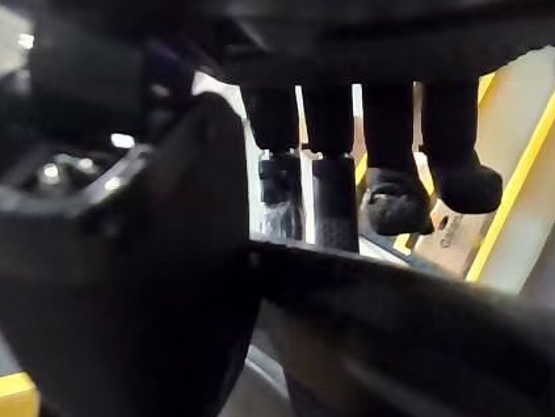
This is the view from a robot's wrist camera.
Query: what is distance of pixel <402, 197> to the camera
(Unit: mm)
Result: Looking through the camera, pixel <402, 197> is about 109 mm away.
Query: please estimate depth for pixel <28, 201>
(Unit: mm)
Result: From the lens, pixel <28, 201> is about 50 mm away.
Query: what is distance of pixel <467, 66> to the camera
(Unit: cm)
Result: Along the camera's viewing axis, pixel <467, 66> is 6.7 cm out.
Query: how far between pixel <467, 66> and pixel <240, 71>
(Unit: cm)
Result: The vector from pixel <467, 66> to pixel <240, 71> has a length of 4.1 cm.
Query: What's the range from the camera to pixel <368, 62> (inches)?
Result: In this image, the depth of pixel <368, 62> is roughly 2.6 in.
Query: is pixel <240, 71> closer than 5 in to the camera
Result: yes
